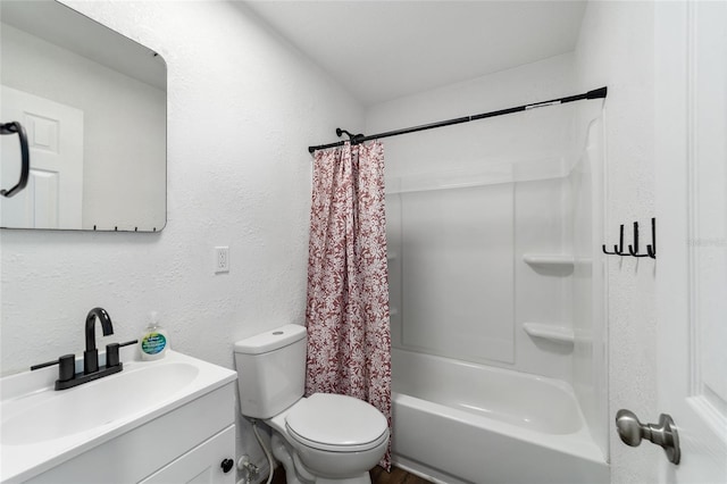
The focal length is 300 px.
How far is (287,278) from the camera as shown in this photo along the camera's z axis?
1.77 metres

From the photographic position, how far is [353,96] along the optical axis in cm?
244

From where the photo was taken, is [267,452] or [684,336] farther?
[267,452]

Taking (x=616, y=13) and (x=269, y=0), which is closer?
(x=616, y=13)

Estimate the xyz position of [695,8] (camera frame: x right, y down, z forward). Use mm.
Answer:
(437, -307, 392)

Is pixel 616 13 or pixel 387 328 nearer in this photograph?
pixel 616 13

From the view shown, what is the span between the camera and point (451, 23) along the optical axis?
5.38 feet

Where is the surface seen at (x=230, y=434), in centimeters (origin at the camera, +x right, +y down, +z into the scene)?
(-43, 62, 95)

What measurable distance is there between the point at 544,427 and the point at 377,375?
112 cm

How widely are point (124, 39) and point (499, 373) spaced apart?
2642 mm

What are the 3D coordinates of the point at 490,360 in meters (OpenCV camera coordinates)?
(0.91, 0.85, 2.13)

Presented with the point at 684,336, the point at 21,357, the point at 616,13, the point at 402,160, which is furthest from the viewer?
the point at 402,160

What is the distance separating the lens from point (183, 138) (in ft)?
4.12

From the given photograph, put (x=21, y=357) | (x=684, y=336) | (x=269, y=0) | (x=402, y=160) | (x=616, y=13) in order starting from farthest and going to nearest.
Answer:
(x=402, y=160) → (x=269, y=0) → (x=616, y=13) → (x=21, y=357) → (x=684, y=336)

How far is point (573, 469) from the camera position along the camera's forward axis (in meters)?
1.26

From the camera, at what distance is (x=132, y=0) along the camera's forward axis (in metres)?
1.11

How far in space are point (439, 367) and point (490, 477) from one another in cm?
86

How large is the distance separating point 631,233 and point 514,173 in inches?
47.1

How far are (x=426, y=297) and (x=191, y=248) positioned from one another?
1.69m

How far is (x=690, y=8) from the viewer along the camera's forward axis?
403 mm

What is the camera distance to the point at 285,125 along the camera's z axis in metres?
1.78

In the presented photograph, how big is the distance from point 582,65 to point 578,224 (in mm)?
870

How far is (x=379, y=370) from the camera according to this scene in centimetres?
171
